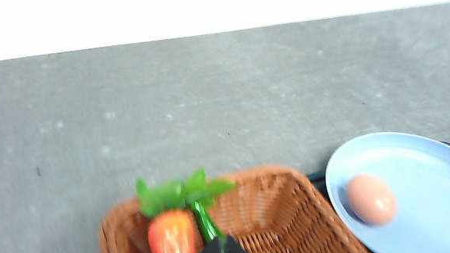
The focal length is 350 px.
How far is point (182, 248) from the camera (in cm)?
28.4
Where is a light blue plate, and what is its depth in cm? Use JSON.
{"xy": [424, 171], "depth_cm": 45.2}
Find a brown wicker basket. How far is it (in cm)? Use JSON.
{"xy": [275, 212], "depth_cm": 36.4}
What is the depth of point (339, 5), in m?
0.796
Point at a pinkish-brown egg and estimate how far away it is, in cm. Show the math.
Location: (370, 198)
Opposite edges: (353, 177), (389, 220)
Size in pixels = sqrt((389 - 353)**2 + (220 - 177)**2) = 56 px
Physical size ~ 5.7 cm
Distance from the camera = focal length * physical size / size in pixels = 350 * 5.7 / 56 = 35.6 cm
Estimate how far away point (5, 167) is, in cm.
42.0
